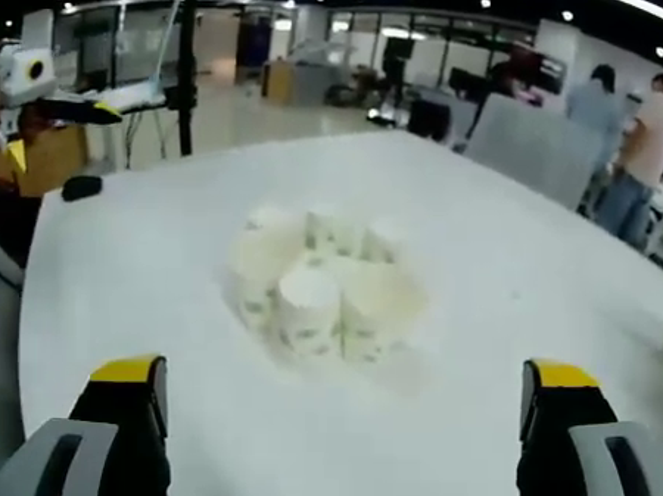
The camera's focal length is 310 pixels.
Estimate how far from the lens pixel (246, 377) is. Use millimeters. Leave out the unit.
268

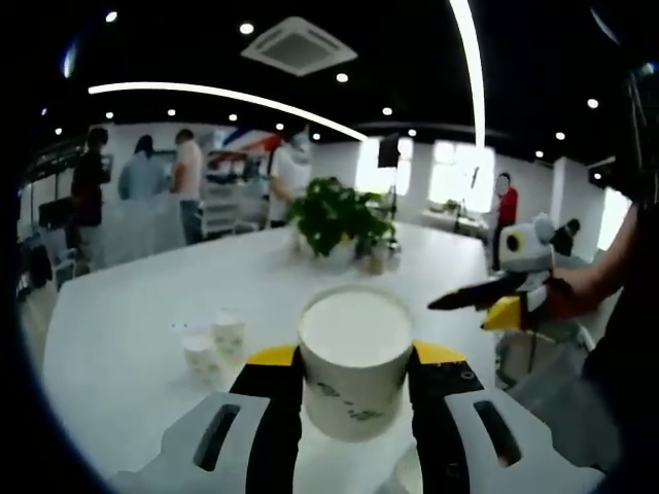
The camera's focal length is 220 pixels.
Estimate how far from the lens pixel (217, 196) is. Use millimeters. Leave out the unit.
2040

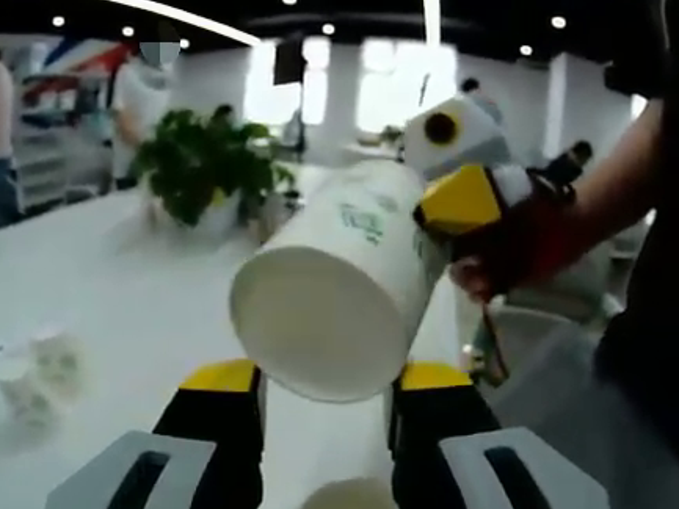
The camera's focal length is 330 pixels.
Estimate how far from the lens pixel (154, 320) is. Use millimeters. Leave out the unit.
457

